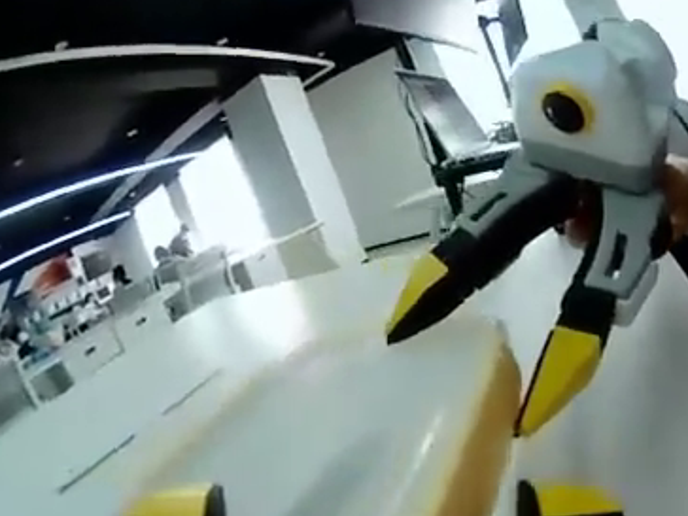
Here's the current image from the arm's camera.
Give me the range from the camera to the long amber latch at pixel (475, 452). 10.9 centimetres.
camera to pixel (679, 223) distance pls 17.2 centimetres.
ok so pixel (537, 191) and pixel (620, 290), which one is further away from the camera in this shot Pixel (537, 191).
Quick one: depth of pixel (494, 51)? 145.1 centimetres.
